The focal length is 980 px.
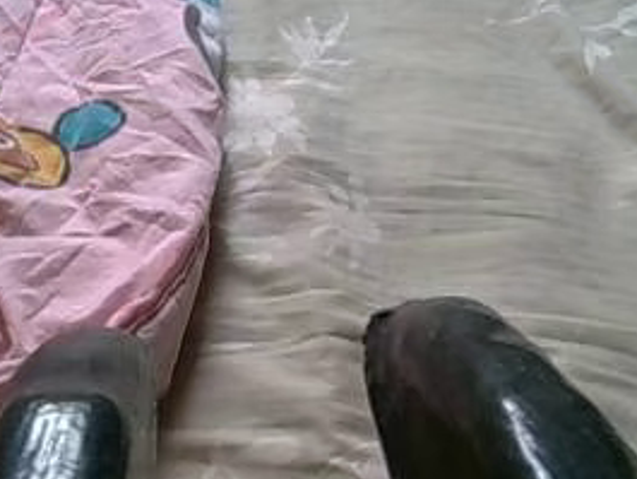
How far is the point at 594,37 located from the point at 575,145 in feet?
0.423

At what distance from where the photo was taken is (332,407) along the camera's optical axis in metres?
0.436

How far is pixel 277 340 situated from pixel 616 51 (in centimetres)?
36.6

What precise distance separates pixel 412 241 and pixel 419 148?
0.083m

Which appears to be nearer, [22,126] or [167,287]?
[167,287]

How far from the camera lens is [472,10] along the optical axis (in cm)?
70.6

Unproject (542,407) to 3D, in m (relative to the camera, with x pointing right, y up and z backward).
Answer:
(0.016, -0.012, -0.070)

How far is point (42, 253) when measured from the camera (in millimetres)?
458

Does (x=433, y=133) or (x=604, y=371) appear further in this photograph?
(x=433, y=133)

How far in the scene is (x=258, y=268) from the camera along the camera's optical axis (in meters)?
0.495

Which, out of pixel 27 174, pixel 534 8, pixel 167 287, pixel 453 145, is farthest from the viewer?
pixel 534 8

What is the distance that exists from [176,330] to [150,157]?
12.1 cm

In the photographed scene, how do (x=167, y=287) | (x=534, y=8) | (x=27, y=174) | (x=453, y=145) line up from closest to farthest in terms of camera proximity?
(x=167, y=287) < (x=27, y=174) < (x=453, y=145) < (x=534, y=8)

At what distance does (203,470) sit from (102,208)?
0.510 ft

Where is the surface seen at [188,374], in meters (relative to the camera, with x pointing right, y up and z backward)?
(-0.062, -0.063, -0.442)

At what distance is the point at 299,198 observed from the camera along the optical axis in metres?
0.537

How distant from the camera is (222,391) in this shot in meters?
0.437

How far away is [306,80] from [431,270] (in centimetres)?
17.6

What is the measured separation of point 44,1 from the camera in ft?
2.082

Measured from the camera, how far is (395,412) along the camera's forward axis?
91 millimetres

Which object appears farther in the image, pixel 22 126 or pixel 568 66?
pixel 568 66

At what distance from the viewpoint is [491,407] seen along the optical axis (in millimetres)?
71

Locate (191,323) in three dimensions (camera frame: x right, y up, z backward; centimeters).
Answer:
(-6.3, -4.1, -46.2)
